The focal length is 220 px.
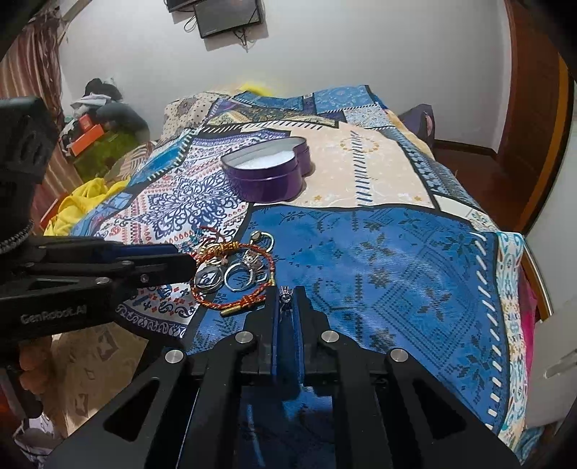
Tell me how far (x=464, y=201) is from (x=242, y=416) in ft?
0.86

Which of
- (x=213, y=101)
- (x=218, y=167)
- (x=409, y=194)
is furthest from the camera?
(x=213, y=101)

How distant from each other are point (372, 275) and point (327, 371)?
73 mm

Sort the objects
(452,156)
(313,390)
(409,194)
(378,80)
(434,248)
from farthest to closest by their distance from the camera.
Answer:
(452,156) > (378,80) > (409,194) > (434,248) > (313,390)

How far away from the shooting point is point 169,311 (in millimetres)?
132

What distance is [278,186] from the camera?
0.645 feet

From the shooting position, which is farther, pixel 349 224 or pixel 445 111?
pixel 445 111

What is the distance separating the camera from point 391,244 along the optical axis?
128mm

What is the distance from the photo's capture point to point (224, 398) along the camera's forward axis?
48 millimetres

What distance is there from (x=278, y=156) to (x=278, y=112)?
0.650 ft

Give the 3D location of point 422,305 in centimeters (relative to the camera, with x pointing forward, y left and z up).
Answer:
(10.1, -7.8, -3.7)

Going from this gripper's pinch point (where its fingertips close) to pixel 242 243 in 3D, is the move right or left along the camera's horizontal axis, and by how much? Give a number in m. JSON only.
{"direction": "left", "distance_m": 0.032}

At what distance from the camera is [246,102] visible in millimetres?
677

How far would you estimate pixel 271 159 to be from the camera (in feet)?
0.79

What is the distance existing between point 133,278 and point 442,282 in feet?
0.56

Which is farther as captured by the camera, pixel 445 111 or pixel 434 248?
pixel 445 111

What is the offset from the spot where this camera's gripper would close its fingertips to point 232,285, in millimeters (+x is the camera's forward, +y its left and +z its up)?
(16, 34, 5)

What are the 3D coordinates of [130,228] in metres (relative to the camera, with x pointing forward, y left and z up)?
(0.190, 0.155, 0.011)

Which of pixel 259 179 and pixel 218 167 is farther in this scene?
pixel 218 167

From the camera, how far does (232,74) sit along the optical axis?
45.72 inches

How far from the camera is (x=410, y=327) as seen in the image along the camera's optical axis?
0.10 m

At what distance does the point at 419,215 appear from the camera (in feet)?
0.49

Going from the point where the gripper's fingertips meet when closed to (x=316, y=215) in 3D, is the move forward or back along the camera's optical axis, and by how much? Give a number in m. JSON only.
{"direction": "forward", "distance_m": 0.039}

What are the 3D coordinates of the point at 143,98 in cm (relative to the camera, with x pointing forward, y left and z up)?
(125.1, 108.8, 110.7)

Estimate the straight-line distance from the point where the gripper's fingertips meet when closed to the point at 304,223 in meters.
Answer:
0.06

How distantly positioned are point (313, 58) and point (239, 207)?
1395 mm

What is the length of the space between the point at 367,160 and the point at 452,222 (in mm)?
129
